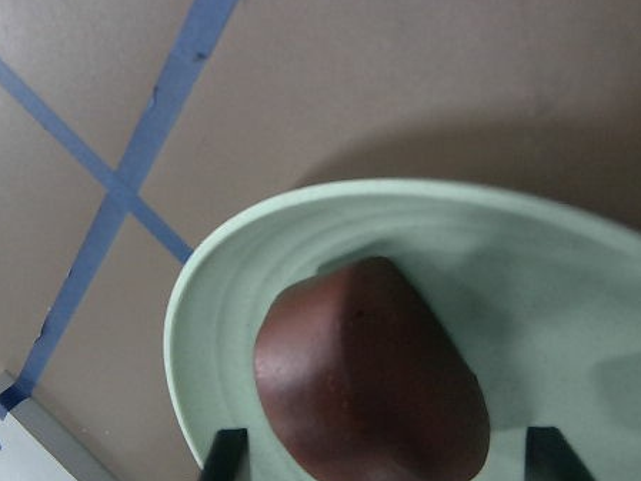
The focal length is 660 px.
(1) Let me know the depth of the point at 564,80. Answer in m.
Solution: About 0.126 m from the camera.
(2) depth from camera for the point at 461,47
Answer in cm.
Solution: Approximately 13.3 cm.
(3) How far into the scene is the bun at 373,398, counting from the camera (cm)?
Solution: I'd estimate 14.7 cm.
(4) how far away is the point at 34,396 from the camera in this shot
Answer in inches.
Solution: I'd say 13.7 in.
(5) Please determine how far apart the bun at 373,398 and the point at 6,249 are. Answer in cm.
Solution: approx 19.9 cm
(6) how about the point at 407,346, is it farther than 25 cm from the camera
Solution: no
